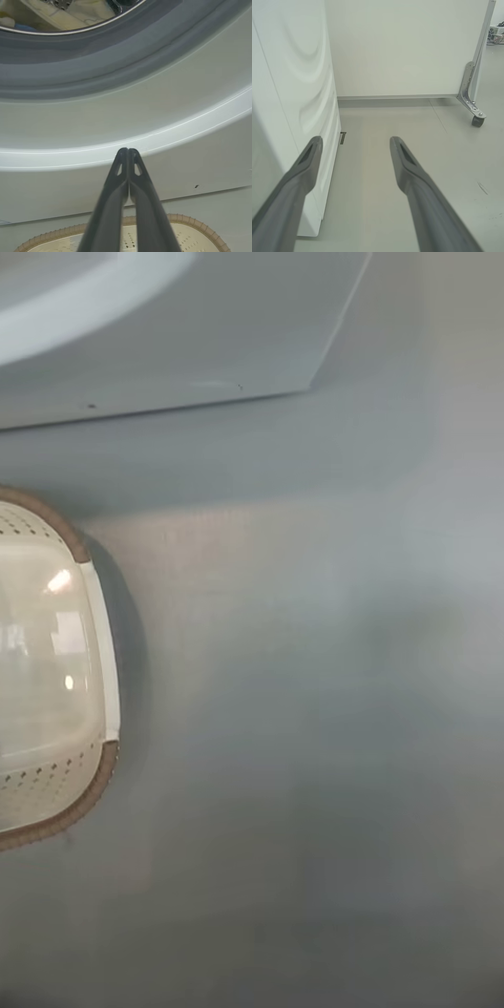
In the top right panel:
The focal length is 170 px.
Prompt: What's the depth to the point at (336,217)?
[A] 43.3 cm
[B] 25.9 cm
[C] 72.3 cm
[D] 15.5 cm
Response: [A] 43.3 cm

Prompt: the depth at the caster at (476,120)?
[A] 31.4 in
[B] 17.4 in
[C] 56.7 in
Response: [A] 31.4 in

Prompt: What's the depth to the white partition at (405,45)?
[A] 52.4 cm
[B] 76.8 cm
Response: [B] 76.8 cm

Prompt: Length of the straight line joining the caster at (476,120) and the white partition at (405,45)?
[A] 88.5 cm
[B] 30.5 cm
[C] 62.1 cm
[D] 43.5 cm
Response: [D] 43.5 cm

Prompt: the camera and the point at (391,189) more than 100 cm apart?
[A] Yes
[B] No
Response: [B] No

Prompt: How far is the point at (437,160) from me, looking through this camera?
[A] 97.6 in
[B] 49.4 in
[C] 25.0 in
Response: [C] 25.0 in

